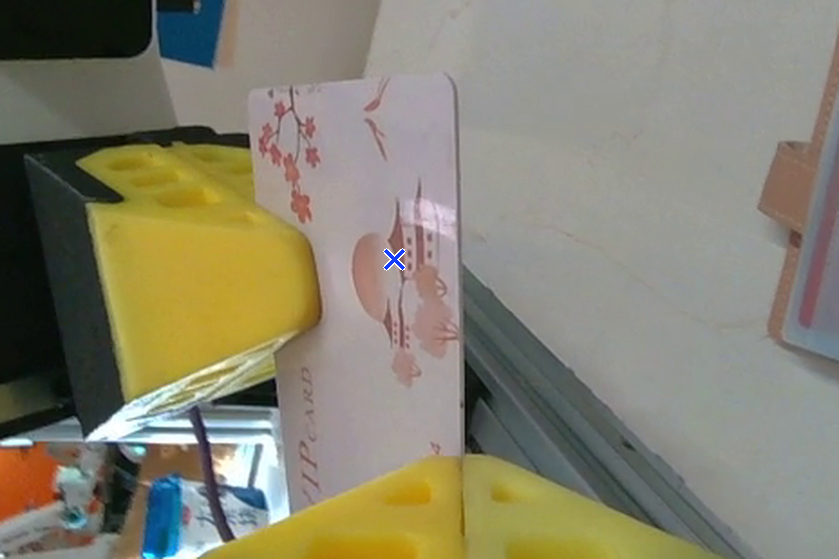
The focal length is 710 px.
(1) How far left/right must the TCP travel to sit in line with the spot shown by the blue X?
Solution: For the fingers to line up with the spot shown by the blue X, the hand should shift 10 mm to the left.
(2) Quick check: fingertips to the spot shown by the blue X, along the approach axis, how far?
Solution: Along the tool axis, the spot shown by the blue X sits beyond the tool tip by 18 mm.
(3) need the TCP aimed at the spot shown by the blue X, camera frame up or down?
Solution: To aim directly at the spot shown by the blue X, the end effector must shift, in its own camera frame, up.
